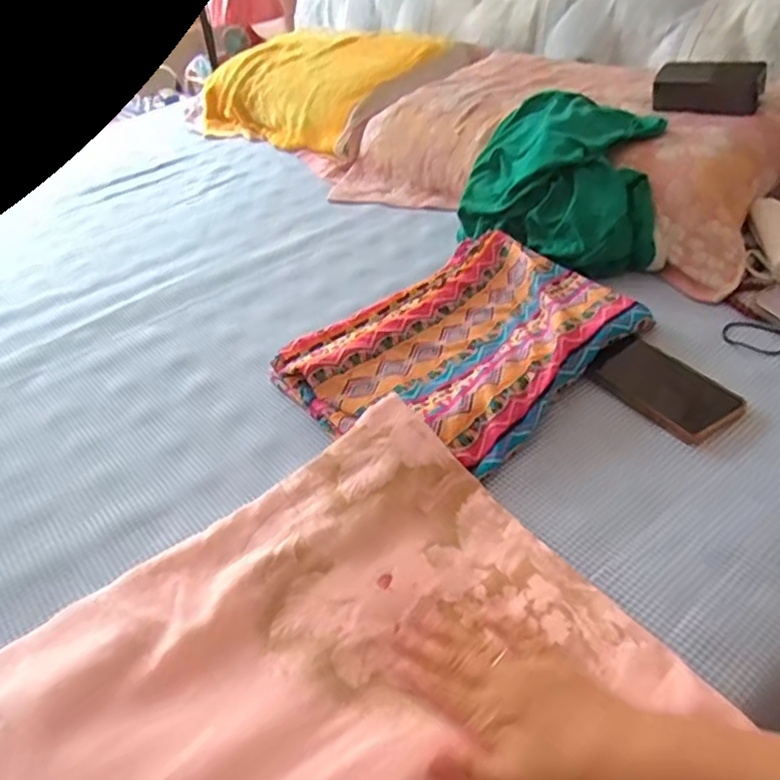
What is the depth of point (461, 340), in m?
0.685
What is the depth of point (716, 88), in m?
0.845
